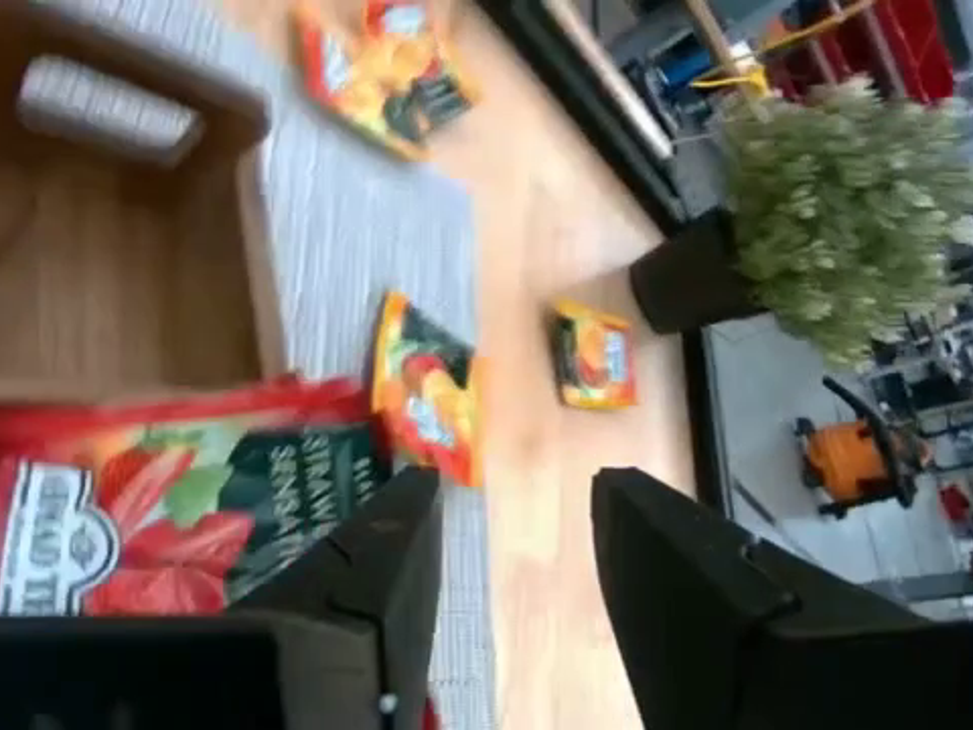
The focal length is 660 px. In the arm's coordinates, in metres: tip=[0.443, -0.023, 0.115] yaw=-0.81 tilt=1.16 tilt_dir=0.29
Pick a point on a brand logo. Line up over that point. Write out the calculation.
Brand logo: pixel (59, 536)
Going straight down, the gripper lands at: (172, 610)
Error right in the picture ~ -0.048 m
Error up in the picture ~ -0.007 m, ignoring height (the point only appears above the landing spot because of the viewpoint)
Picture right, in the arm's axes = (cos(yaw), sin(yaw)) = (cos(-0.81), sin(-0.81)) = (0.689, -0.724)
Picture up, in the arm's axes = (-sin(yaw), cos(yaw)) = (0.724, 0.689)
Move = error right * picture right + error up * picture up = -0.048 * (0.689, -0.724) + (-0.007) * (0.724, 0.689) = (-0.038, 0.030) m
Goal = tip + move = (0.443, -0.023) + (-0.038, 0.030) = (0.405, 0.007) m
Length of the move = sqrt((-0.038)**2 + 0.030**2) = 0.048 m
Lined up already (within 0.02 m)? 0.048 >= 0.02, so no
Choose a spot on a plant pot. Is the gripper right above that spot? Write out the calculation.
Plant pot: pixel (690, 290)
Going straight down, the gripper lands at: (172, 610)
Error right in the picture ~ 0.293 m
Error up in the picture ~ 0.265 m
Picture right, in the arm's axes = (cos(yaw), sin(yaw)) = (cos(-0.81), sin(-0.81)) = (0.689, -0.724)
Picture up, in the arm's axes = (-sin(yaw), cos(yaw)) = (0.724, 0.689)
Move = error right * picture right + error up * picture up = 0.293 * (0.689, -0.724) + 0.265 * (0.724, 0.689) = (0.394, -0.030) m
Goal = tip + move = (0.443, -0.023) + (0.394, -0.030) = (0.837, -0.053) m
Length of the move = sqrt(0.394**2 + (-0.030)**2) = 0.395 m
Lined up (within 0.02 m)? 0.395 >= 0.02, so no
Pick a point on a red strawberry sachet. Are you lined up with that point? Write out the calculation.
Red strawberry sachet: pixel (155, 503)
Going straight down, the gripper lands at: (172, 610)
Error right in the picture ~ -0.036 m
Error up in the picture ~ 0.001 m
Picture right, in the arm's axes = (cos(yaw), sin(yaw)) = (cos(-0.81), sin(-0.81)) = (0.689, -0.724)
Picture up, in the arm's axes = (-sin(yaw), cos(yaw)) = (0.724, 0.689)
Move = error right * picture right + error up * picture up = -0.036 * (0.689, -0.724) + 0.001 * (0.724, 0.689) = (-0.024, 0.027) m
Goal = tip + move = (0.443, -0.023) + (-0.024, 0.027) = (0.419, 0.004) m
Length of the move = sqrt((-0.024)**2 + 0.027**2) = 0.036 m
Lined up (within 0.02 m)? 0.036 >= 0.02, so no
